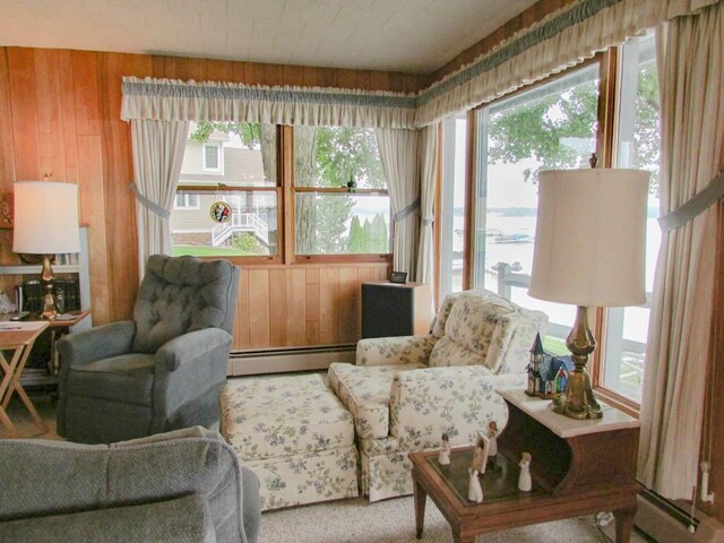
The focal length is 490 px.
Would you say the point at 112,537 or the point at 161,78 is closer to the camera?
the point at 112,537

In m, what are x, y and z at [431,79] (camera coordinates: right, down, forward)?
(0.59, -1.64, 4.21)

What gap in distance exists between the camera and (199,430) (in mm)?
1002

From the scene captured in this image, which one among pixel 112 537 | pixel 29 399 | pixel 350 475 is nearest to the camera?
pixel 112 537

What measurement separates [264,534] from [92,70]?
134 inches

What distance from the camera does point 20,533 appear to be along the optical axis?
760 millimetres

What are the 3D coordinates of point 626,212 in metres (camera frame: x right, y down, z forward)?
(0.80, -0.18, 1.50)

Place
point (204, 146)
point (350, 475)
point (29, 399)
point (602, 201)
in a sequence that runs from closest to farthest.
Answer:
1. point (602, 201)
2. point (350, 475)
3. point (29, 399)
4. point (204, 146)

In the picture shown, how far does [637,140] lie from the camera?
7.43 feet

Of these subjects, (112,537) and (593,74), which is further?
(593,74)

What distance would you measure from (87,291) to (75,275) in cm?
16

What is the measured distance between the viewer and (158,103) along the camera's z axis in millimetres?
3643

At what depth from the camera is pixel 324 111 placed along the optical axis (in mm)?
3953

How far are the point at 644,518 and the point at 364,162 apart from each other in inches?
125

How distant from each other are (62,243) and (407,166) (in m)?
2.65

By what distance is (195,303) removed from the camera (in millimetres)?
3283

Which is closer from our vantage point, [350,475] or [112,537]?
[112,537]

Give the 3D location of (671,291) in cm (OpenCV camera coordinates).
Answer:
(119, 8, 189)

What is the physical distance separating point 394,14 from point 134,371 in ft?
8.45

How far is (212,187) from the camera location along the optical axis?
397 cm

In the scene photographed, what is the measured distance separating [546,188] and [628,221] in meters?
0.26

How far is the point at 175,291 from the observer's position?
11.1 ft

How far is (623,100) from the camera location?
231 centimetres
